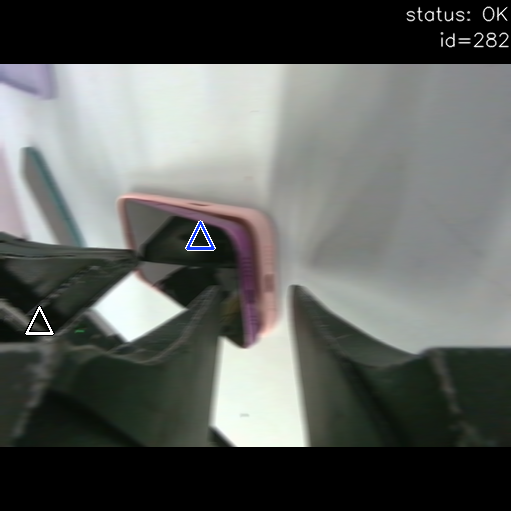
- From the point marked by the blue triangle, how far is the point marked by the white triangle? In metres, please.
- 0.132 meters.
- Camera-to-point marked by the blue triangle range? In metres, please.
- 0.182 meters.
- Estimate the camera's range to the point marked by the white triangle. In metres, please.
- 0.212 meters.
